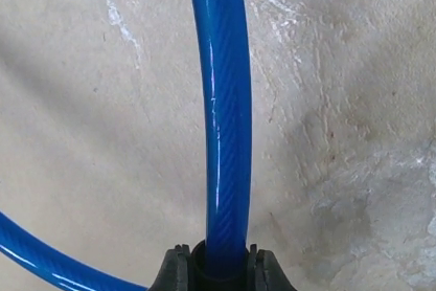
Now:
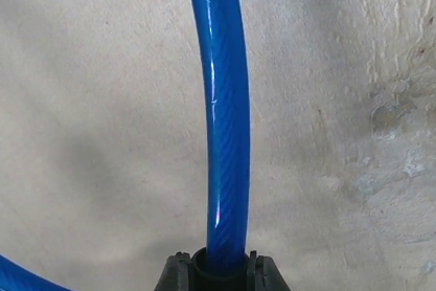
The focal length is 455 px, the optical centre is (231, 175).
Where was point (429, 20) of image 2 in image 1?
[330, 135]
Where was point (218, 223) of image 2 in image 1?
moved
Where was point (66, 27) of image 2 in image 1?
[63, 170]
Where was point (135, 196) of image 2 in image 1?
out of view
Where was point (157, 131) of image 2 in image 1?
[148, 245]
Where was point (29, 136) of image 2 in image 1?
hidden
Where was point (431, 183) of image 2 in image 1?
[375, 261]
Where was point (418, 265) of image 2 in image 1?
out of view
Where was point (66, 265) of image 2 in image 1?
out of view
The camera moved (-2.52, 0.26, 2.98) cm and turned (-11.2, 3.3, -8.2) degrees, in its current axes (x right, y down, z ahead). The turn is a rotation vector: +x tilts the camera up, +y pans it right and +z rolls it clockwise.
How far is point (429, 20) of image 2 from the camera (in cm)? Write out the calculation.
Same point in image 1: (330, 135)
Lens distortion: small
Corrected for the turn = (330, 135) rotated by (11.2, -3.3, 8.2) degrees = (317, 57)
Parallax in x = 317 - 429 = -112 px
Pixels from centre = 317 - 231 = 86 px
Depth = (focal length · move right - pixels from centre · move ahead) / parallax = (455 · (-2.52) - 86 · 2.98) / (-112) = (-1146.6 - 256.28) / (-112) = -1402.88 / (-112) = 12.5 cm
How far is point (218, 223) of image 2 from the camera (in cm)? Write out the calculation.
Same point in image 1: it moved, so can't triangulate
Depth ≈ 12.8 cm
